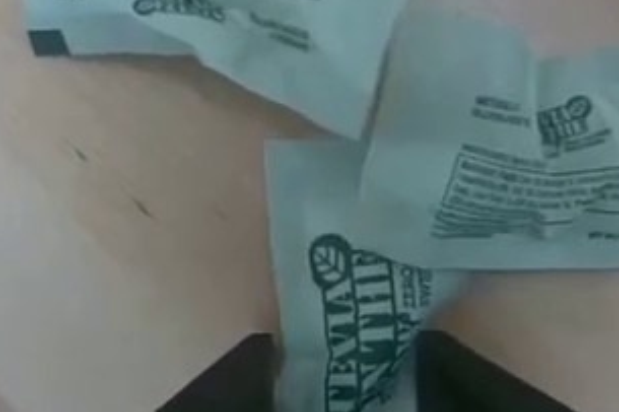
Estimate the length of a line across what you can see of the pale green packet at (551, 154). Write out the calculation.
Actual span: about 3.0 cm
Endpoints: (546, 266), (556, 60)
Apparent span = sqrt((556 - 546)^2 + (266 - 60)^2) = 206 px
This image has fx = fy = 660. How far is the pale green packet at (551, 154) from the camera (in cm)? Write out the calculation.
Depth = focal length * actual span / apparent span = 660 * 3.0 / 206 = 9.6 cm
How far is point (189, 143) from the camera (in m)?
0.103
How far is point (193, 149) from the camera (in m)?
0.103
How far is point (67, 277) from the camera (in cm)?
10.9
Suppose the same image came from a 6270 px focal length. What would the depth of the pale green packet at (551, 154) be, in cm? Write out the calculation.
Depth = focal length * actual span / apparent span = 6270 * 3.0 / 206 = 91.3 cm
